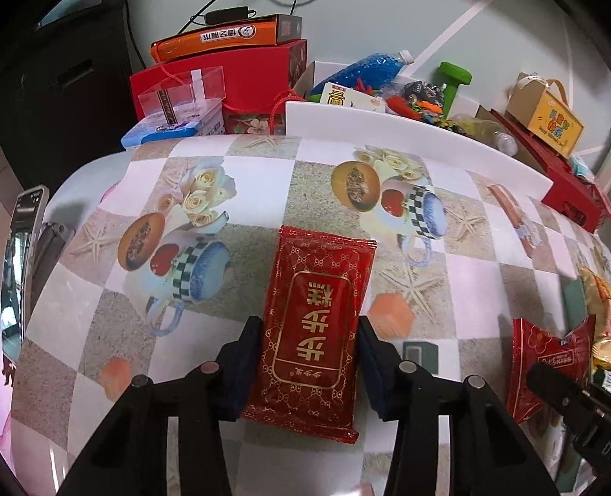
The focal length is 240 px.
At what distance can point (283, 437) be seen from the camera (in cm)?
9.1

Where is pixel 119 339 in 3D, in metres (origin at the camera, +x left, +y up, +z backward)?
(0.118, -0.056, -0.111)

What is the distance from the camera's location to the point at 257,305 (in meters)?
0.133

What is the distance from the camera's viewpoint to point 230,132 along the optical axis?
38.2 centimetres

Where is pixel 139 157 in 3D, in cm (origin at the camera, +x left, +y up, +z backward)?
(17.5, 9.8, -19.8)

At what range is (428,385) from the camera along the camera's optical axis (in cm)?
6.3

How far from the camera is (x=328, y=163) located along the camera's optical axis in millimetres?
194

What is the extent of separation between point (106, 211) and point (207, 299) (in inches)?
5.58

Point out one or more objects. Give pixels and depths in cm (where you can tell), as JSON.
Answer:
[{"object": "phone", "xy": [24, 234]}, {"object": "white board", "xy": [385, 124], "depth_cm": 22.6}, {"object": "patterned tablecloth", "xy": [267, 187], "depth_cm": 18.0}, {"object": "blue bottle", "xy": [365, 67], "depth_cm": 35.1}, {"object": "green dumbbell", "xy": [453, 81], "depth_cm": 34.3}, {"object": "cardboard box", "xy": [550, 116]}]

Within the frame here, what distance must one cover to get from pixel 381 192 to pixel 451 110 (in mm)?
463

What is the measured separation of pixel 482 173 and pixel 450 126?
184mm

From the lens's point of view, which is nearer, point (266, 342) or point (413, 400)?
point (413, 400)

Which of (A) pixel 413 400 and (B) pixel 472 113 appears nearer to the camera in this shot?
(A) pixel 413 400

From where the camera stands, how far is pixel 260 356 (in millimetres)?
108

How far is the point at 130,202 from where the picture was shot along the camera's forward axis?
172mm

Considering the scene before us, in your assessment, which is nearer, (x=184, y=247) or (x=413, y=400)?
(x=413, y=400)

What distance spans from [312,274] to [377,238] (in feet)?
0.203

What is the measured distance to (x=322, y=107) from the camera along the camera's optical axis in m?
0.225
